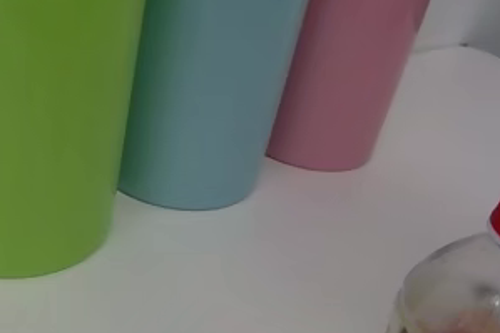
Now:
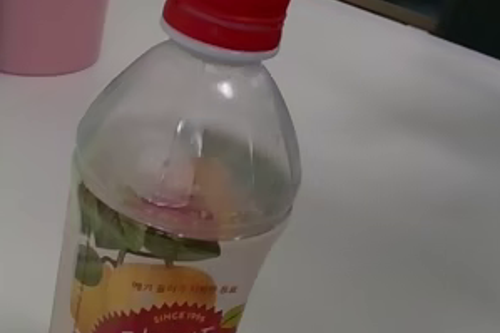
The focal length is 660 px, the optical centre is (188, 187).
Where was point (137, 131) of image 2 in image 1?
[457, 303]
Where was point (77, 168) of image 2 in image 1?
[400, 314]
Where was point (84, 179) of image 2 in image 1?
[406, 326]
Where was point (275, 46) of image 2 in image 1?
out of view
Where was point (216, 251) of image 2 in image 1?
out of view
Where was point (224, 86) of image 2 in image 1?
out of view
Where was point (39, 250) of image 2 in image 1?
out of view
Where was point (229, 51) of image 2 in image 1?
out of view
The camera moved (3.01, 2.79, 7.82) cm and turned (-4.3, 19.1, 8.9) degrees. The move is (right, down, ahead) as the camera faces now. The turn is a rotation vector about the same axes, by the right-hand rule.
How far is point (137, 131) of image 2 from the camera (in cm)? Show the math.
Same point in image 1: (457, 303)
Lens distortion: small
With the camera's turn undone = (457, 303) rotated by (4.3, -19.1, -8.9) degrees = (232, 222)
Parallax in x = 232 - 137 = 95 px
Pixels from centre = 232 - 188 = 44 px
Depth = (focal length * move right - pixels from centre * move ahead) / parallax = (660 * 3.01 - 44 * 7.82) / 95 = (1986.6 - 344.08) / 95 = 1642.52 / 95 = 17.3 cm
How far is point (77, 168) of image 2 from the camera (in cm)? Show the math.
Same point in image 1: (400, 314)
Lens distortion: small
With the camera's turn undone = (400, 314) rotated by (4.3, -19.1, -8.9) degrees = (185, 242)
Parallax in x = 185 - 77 = 108 px
Pixels from centre = 185 - 188 = -3 px
Depth = (focal length * move right - pixels from centre * move ahead) / parallax = (660 * 3.01 - (-3) * 7.82) / 108 = (1986.6 - (-23.46)) / 108 = 2010.06 / 108 = 18.6 cm
